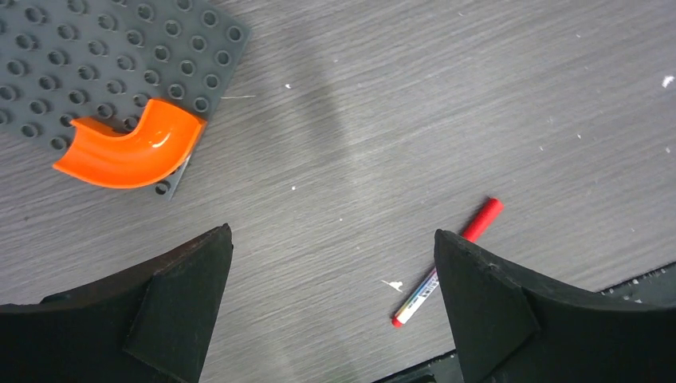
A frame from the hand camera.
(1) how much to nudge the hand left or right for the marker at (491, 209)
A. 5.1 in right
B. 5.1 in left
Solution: A. 5.1 in right
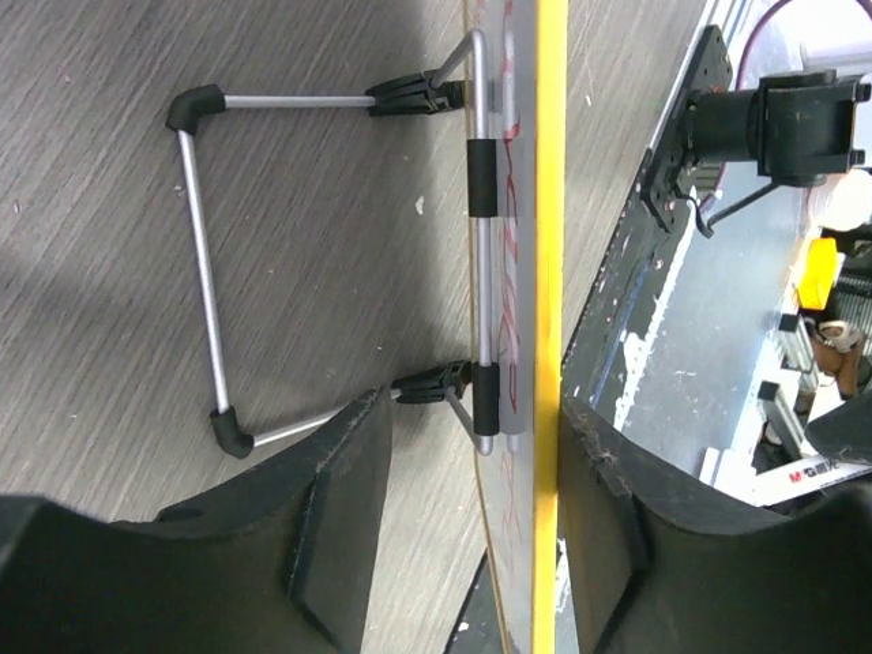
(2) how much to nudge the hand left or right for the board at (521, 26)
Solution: 0.4 in right
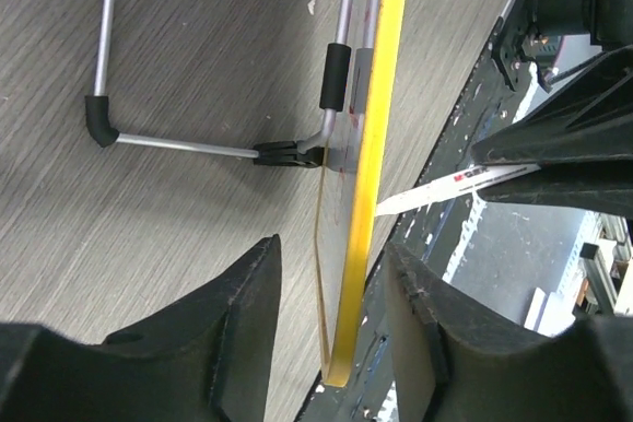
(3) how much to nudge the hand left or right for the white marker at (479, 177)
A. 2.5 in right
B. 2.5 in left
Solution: A. 2.5 in right
